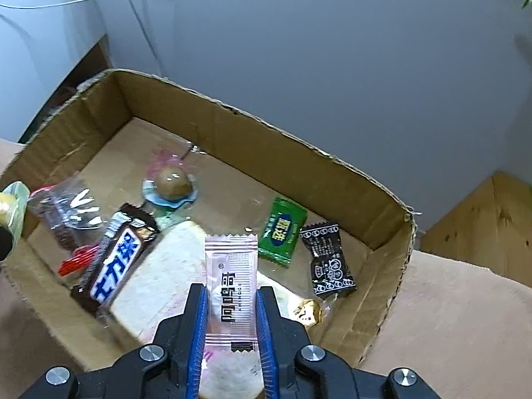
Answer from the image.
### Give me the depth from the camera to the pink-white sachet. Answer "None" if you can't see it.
The depth of the pink-white sachet is 122 mm.

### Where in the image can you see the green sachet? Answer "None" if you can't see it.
x=283, y=231

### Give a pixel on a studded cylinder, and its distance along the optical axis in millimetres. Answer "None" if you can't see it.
None

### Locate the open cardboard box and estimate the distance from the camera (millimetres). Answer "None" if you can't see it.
x=385, y=197, 162 mm

